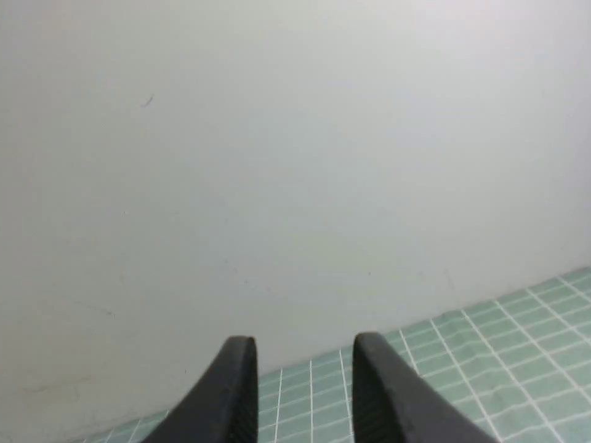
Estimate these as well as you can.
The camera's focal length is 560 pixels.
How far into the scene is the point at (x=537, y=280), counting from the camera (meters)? 0.820 meters
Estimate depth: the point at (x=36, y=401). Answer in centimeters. 87.5 centimeters
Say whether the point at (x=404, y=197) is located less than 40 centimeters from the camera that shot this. No
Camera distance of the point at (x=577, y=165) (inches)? 30.5 inches
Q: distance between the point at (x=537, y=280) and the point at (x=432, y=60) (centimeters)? 35.1 centimeters
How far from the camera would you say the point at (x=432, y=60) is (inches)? 29.0 inches
